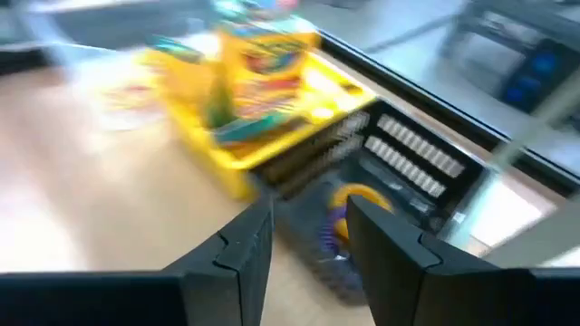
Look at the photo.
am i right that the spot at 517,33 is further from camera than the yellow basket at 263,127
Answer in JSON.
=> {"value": true}
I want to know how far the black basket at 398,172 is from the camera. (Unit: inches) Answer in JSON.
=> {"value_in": 10.6}
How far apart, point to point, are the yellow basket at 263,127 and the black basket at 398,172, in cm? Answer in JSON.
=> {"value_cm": 14.0}
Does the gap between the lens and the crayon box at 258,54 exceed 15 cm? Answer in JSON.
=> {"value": true}
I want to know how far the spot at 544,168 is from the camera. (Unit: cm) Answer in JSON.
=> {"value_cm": 30.2}
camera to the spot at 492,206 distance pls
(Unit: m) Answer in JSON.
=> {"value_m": 0.272}
